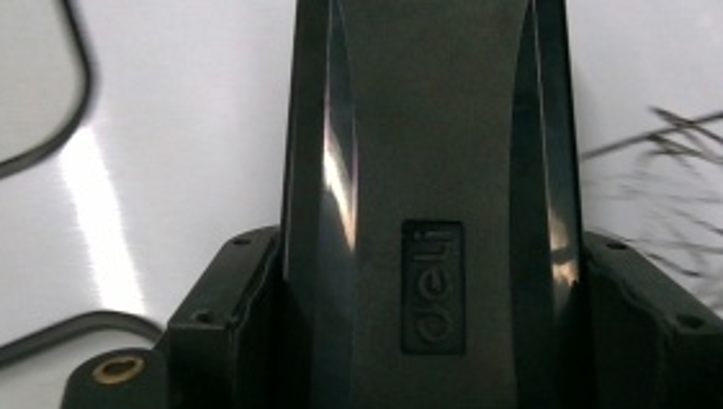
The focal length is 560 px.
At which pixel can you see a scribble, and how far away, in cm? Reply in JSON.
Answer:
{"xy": [706, 204], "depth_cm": 12.2}

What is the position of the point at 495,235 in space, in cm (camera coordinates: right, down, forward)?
(1.8, 0.4, 7.5)

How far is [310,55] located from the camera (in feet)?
0.282

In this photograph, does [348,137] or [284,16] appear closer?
[348,137]

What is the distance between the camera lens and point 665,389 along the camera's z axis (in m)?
0.061

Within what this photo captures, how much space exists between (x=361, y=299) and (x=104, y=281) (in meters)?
0.069

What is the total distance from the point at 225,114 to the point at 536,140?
0.075m

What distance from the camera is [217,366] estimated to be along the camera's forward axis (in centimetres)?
6.2

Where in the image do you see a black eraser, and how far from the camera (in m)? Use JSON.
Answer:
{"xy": [425, 176], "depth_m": 0.079}

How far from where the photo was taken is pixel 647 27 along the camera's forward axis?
0.443ft

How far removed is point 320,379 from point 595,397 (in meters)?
0.036

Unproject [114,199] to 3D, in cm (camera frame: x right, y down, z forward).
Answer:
(-5.4, -0.1, 12.2)

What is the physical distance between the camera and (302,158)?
0.081 metres

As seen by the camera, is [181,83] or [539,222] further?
[181,83]

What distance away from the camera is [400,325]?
2.83 inches

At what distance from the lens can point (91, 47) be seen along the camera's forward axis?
13.4 cm

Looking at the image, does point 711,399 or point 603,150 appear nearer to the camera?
point 711,399

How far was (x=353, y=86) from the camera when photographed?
84mm

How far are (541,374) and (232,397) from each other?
0.125 ft
